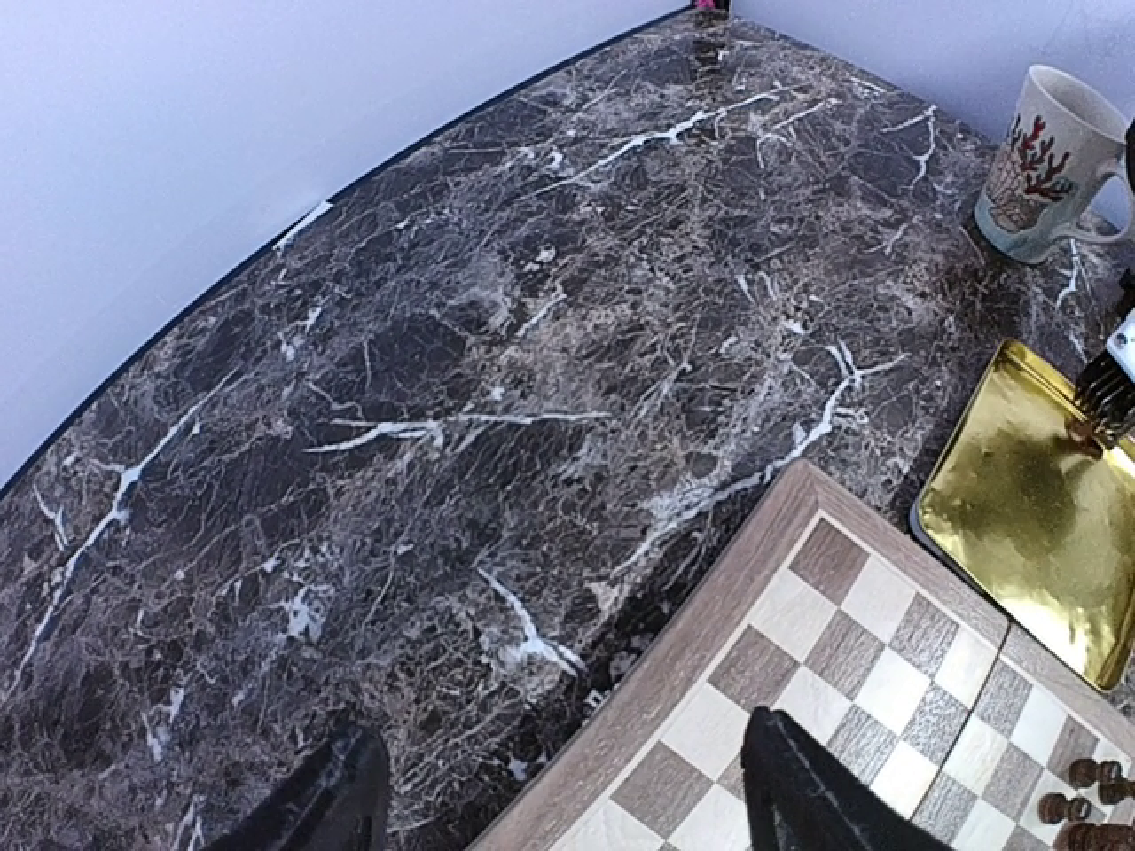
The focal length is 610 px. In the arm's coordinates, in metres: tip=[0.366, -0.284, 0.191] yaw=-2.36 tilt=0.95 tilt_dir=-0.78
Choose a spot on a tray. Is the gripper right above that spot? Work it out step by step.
Tray: at (1025, 509)
Going straight down, the gripper lands at: (575, 752)
Gap right in the image ≈ 0.267 m
Gap up in the image ≈ 0.097 m
Image right, in the arm's axes = (cos(yaw), sin(yaw)) = (cos(-2.36), sin(-2.36)) = (-0.710, -0.704)
Image up, in the arm's axes = (-sin(yaw), cos(yaw)) = (0.704, -0.710)
Move = gap right × image right + gap up × image up = 0.267 × (-0.710, -0.704) + 0.097 × (0.704, -0.710) = (-0.121, -0.257) m
Goal = tip + move = (0.366, -0.284) + (-0.121, -0.257) = (0.245, -0.541) m
Distance to move = √((-0.121)² + (-0.257)²) = 0.284 m
Lined up (within 0.02 m)? 0.284 ≥ 0.02, so no
